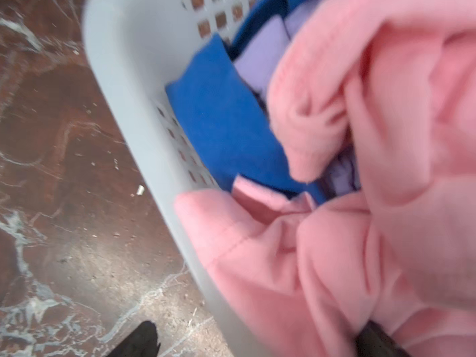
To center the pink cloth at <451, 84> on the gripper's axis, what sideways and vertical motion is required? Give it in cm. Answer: You'd move 6.2 cm right and 8.7 cm up.
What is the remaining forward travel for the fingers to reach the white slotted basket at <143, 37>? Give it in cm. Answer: Roughly 6.3 cm.
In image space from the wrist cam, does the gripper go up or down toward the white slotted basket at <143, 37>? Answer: I'd say up.
